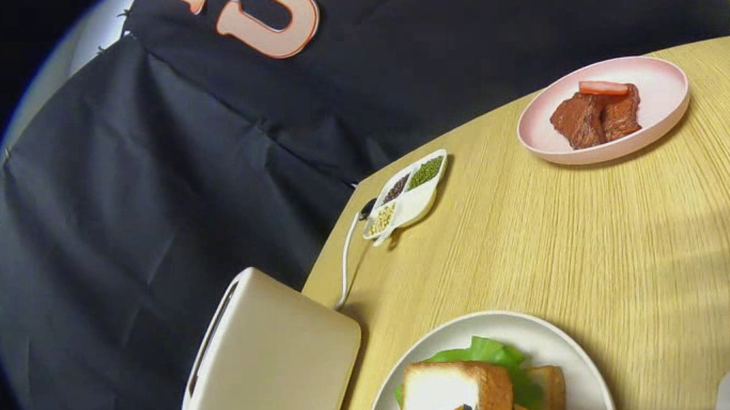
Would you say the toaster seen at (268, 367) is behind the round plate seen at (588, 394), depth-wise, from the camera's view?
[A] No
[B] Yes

B

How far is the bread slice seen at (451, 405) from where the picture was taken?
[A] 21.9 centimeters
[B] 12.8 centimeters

B

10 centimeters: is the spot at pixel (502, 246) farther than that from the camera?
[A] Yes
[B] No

A

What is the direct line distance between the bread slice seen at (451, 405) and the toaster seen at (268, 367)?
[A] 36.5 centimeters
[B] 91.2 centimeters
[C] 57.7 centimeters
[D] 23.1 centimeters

D

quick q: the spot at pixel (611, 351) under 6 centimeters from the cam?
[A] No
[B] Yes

A

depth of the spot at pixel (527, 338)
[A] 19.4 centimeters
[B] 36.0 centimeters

A

